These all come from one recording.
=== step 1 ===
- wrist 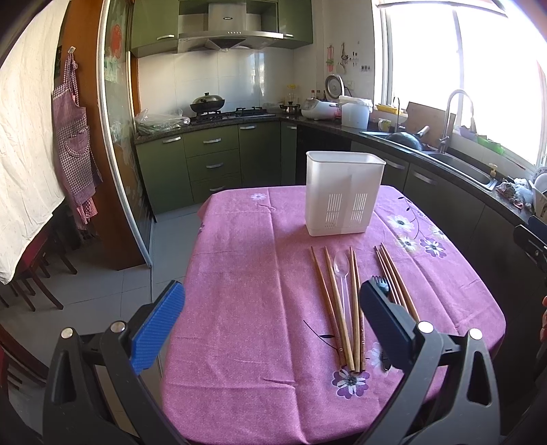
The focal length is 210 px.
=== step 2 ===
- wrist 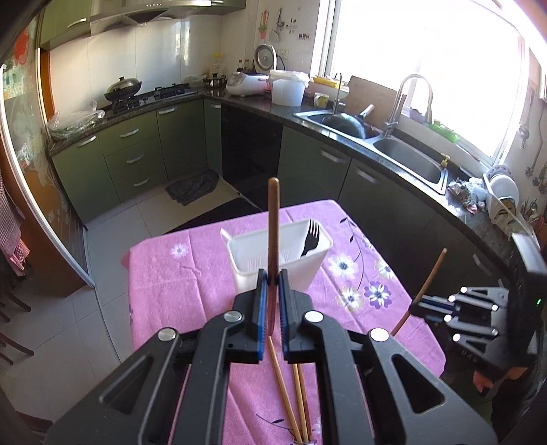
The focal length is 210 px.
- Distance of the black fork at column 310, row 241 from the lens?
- From the lens, the black fork at column 310, row 241 is about 33 centimetres away.
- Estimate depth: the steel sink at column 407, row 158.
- The camera is separated from the steel sink at column 407, row 158 by 92 centimetres.
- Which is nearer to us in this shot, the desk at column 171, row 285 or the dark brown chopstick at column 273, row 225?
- Of the dark brown chopstick at column 273, row 225 and the desk at column 171, row 285, the one nearer the lens is the dark brown chopstick.
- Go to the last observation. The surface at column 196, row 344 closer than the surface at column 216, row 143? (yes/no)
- yes
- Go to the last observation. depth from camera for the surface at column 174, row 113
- The surface at column 174, row 113 is at a depth of 131 centimetres.
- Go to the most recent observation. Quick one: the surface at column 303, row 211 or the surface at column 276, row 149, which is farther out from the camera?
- Seen from the camera, of the surface at column 276, row 149 and the surface at column 303, row 211 the further one is the surface at column 276, row 149.
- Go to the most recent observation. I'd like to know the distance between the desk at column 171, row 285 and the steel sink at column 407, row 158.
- Between the desk at column 171, row 285 and the steel sink at column 407, row 158, the distance is 118 centimetres.
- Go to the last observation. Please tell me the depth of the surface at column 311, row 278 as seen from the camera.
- The surface at column 311, row 278 is at a depth of 35 centimetres.
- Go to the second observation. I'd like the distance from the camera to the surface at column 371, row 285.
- The distance from the camera to the surface at column 371, row 285 comes out to 43 centimetres.
